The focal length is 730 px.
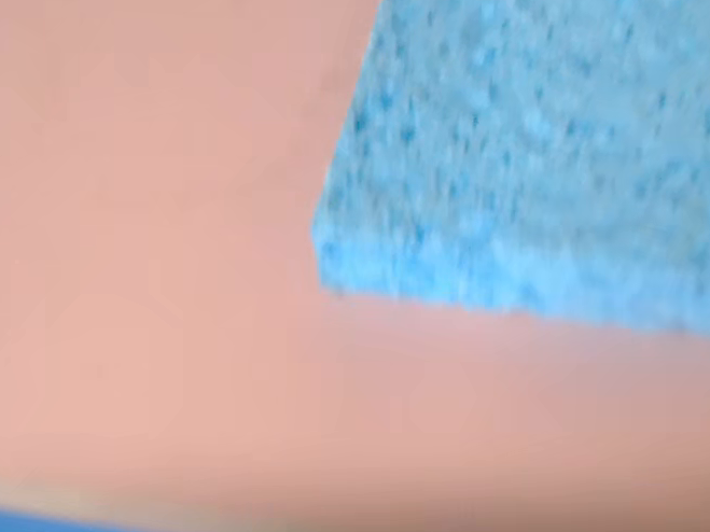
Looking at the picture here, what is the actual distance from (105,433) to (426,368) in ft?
0.162

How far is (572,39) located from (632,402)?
0.062 metres

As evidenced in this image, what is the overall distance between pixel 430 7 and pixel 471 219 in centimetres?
4.8

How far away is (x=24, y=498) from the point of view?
11.3cm

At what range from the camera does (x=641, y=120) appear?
0.117 m

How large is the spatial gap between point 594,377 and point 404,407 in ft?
0.098

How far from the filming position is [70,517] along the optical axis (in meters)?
0.114

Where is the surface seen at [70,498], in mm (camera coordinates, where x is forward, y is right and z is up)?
(110, -41, -33)

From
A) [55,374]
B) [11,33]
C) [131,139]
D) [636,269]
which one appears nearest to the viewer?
[636,269]

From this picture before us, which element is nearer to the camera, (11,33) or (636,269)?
(636,269)

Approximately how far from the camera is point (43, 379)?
0.121 meters

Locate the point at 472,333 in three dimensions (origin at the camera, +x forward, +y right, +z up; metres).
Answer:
(0.116, 0.019, -0.011)

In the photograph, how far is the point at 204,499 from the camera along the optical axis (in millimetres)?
105

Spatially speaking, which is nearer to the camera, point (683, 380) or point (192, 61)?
point (683, 380)

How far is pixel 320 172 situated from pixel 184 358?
0.042m

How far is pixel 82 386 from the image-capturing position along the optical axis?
11.9cm

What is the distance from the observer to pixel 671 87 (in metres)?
0.121

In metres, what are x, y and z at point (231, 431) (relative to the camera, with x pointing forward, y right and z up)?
(0.111, -0.018, -0.024)

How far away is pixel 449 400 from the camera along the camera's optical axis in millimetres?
109

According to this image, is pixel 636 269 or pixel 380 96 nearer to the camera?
pixel 636 269

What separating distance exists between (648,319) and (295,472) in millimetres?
58

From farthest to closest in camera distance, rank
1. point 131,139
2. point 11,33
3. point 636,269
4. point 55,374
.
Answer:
1. point 11,33
2. point 131,139
3. point 55,374
4. point 636,269

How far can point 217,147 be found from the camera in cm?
14.6
